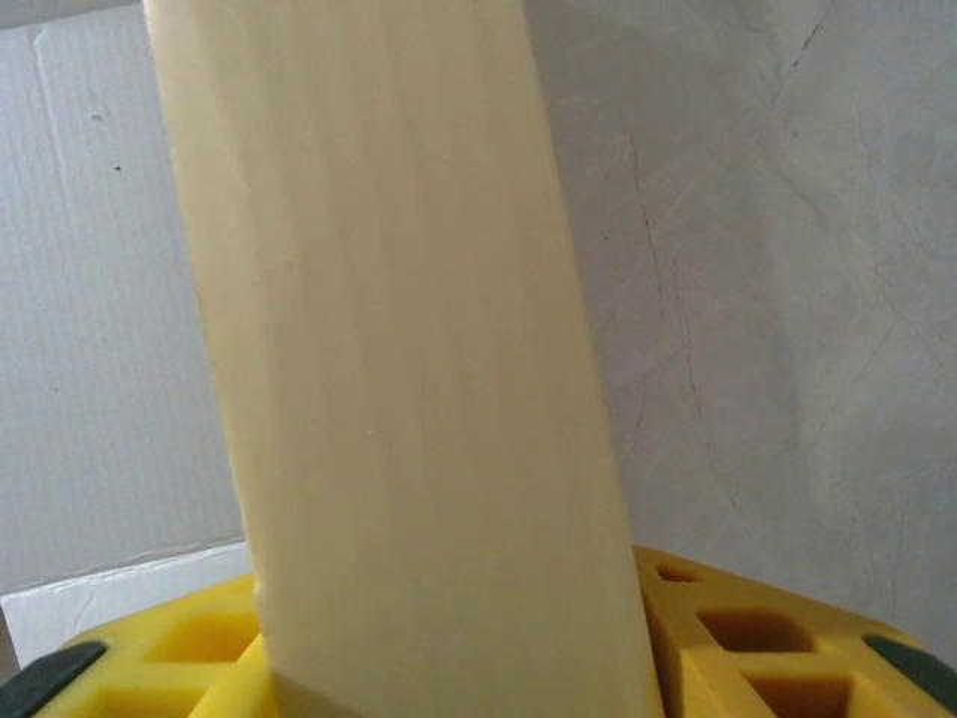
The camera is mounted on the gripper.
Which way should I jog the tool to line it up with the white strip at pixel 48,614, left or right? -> Left.
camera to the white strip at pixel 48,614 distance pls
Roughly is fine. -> 20 centimeters.
